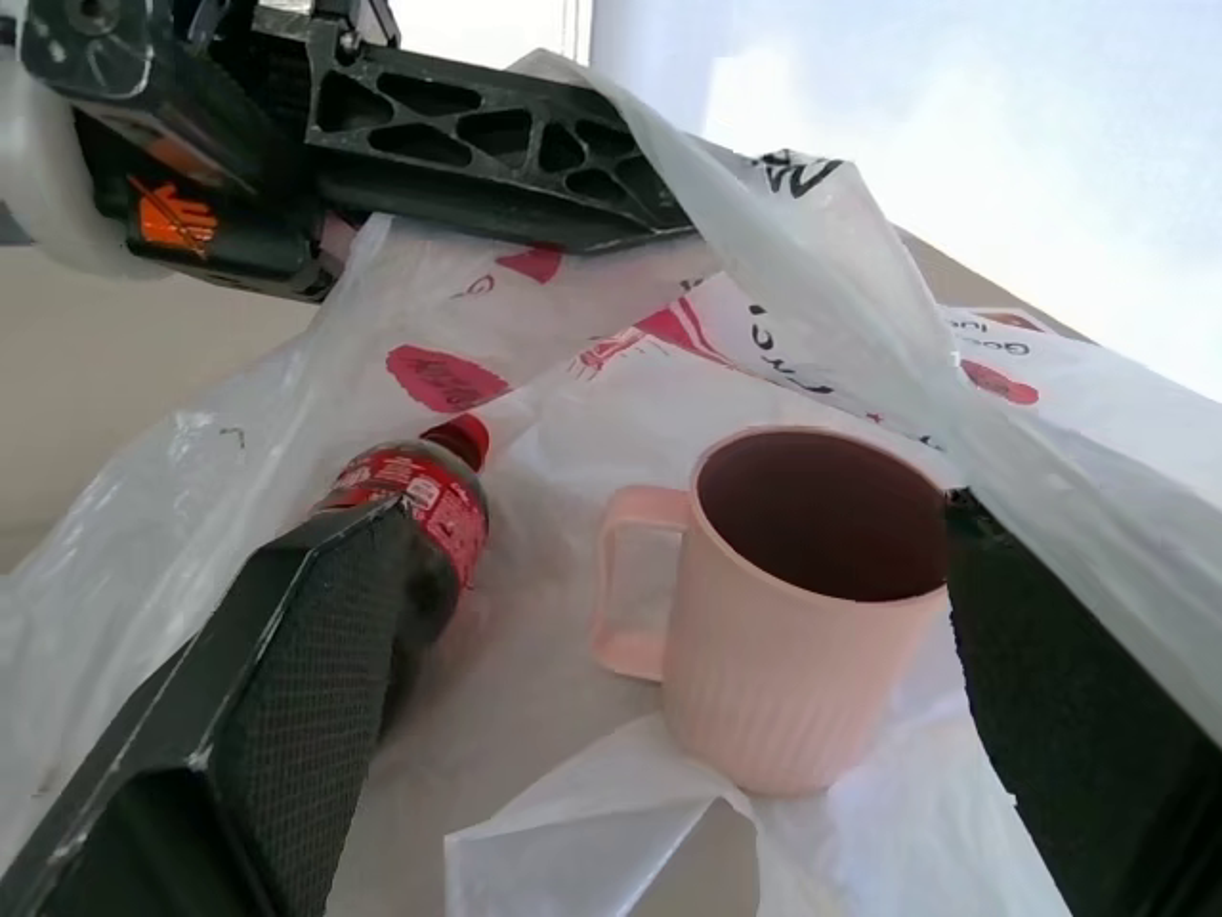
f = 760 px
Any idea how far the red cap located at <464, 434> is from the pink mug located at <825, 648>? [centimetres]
Roughly 18.7 centimeters.
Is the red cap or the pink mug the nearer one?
The pink mug is closest.
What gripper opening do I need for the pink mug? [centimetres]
9.1 centimeters
